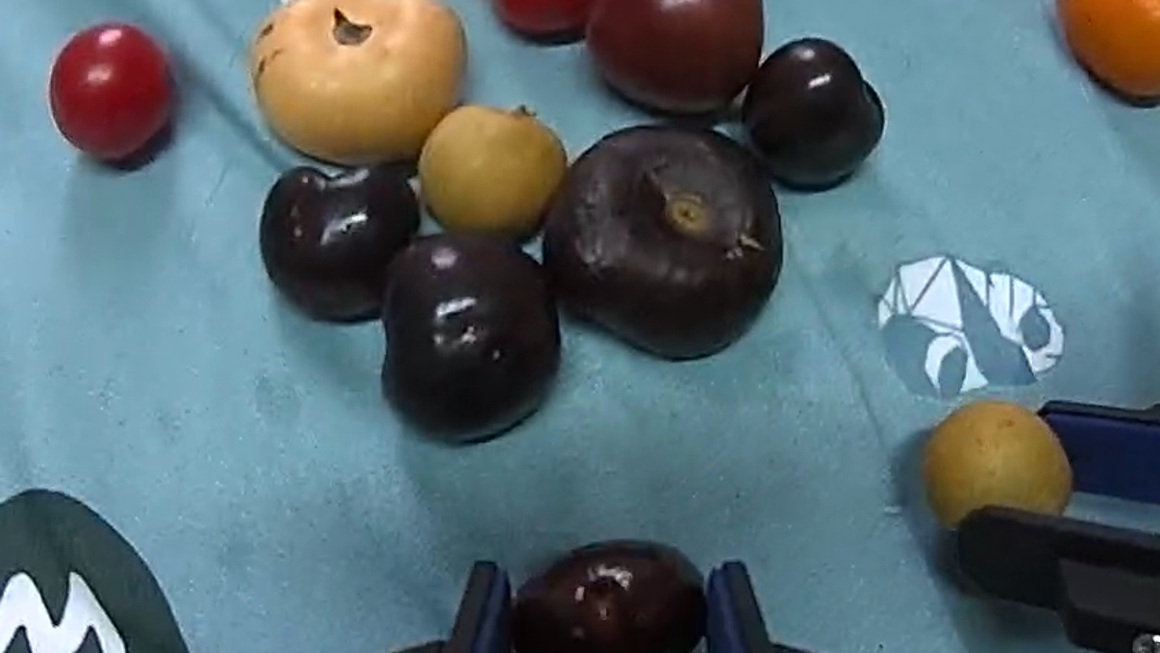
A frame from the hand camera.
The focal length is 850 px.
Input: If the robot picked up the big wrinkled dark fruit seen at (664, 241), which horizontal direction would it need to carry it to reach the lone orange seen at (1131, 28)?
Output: Right
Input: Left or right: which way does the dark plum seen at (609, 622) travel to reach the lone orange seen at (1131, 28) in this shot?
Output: Right
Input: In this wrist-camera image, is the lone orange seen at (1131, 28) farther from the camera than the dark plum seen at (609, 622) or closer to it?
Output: Farther
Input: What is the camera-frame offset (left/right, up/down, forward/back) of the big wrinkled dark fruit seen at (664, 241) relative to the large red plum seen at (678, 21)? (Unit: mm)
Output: 4mm left / 47mm down / 11mm back
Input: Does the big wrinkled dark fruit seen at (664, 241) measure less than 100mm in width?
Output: Yes
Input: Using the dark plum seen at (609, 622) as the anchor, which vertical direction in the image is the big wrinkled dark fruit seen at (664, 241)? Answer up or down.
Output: Up
